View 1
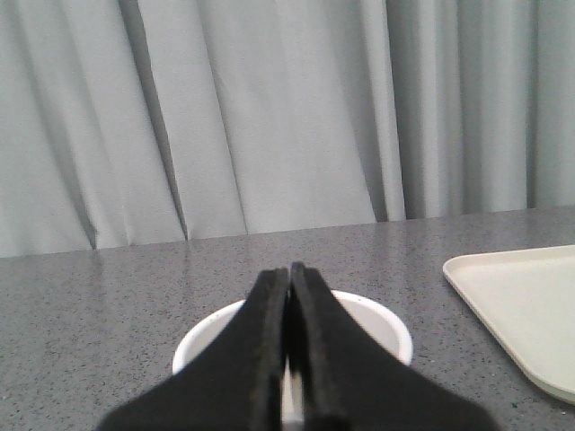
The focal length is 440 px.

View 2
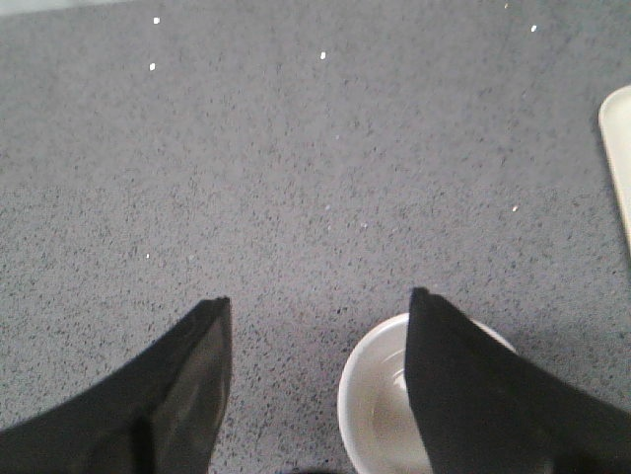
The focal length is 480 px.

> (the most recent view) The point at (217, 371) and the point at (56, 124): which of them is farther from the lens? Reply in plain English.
My answer is the point at (56, 124).
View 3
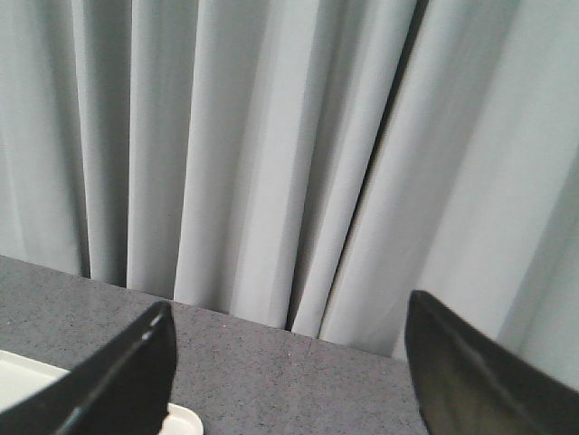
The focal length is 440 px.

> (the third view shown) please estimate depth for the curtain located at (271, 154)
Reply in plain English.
Approximately 23.6 inches.
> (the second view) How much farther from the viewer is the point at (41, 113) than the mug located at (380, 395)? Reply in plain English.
Close to 8.1 inches.
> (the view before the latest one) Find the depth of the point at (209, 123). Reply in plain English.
The point at (209, 123) sits about 18.5 inches away.
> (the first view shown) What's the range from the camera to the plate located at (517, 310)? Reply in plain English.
It's about 13.9 inches away.
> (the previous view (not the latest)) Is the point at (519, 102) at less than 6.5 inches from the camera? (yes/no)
No
